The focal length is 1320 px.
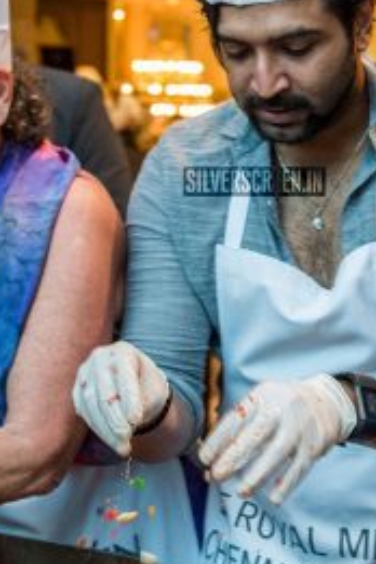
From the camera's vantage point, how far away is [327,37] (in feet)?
5.63

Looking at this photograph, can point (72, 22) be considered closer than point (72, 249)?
No

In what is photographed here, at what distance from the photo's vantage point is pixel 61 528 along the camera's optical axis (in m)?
2.05

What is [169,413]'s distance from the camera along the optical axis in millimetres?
1785

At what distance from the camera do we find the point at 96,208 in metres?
1.94

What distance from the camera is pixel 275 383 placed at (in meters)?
1.47

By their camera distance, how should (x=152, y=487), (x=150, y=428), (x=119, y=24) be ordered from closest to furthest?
(x=150, y=428) < (x=152, y=487) < (x=119, y=24)

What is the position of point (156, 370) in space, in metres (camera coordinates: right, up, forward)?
(-0.04, -0.11, 1.67)

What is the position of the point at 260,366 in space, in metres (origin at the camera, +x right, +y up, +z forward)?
(0.10, -0.12, 1.88)

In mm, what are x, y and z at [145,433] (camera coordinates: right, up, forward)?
(-55, -200, 1770)

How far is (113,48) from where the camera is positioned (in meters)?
14.2

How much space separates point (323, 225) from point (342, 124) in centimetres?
15

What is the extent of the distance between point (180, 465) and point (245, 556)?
0.64 feet

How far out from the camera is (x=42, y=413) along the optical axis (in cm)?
182

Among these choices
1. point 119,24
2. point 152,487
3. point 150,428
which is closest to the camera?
point 150,428

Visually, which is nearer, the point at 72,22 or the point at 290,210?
the point at 290,210

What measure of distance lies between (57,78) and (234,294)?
1.49m

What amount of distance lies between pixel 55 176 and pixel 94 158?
1.25 m

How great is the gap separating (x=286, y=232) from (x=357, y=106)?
0.68 feet

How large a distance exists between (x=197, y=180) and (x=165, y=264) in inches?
5.2

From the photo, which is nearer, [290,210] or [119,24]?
[290,210]

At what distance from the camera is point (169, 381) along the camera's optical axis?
6.11 ft

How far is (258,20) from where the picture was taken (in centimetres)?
170
